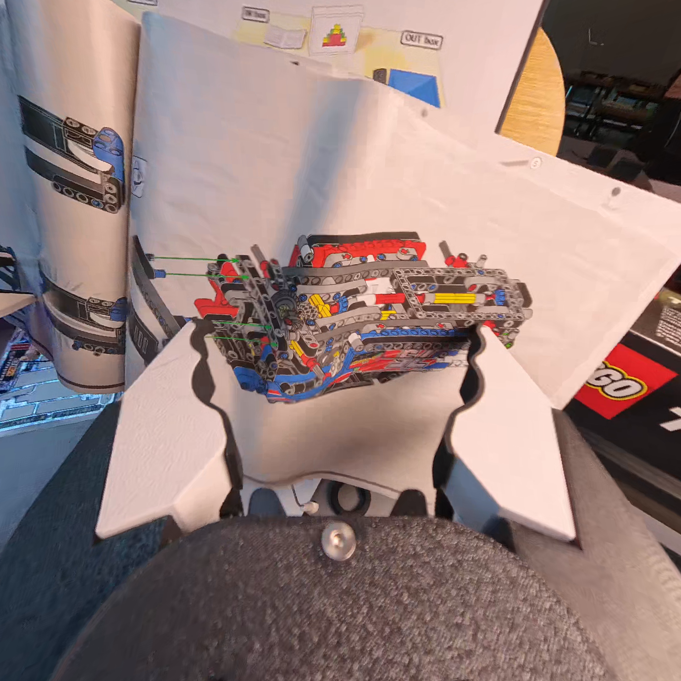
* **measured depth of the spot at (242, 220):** 13.2 cm
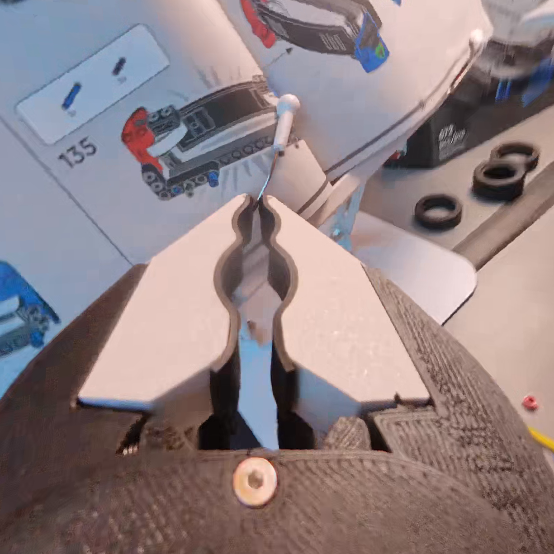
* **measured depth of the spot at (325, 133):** 18.1 cm
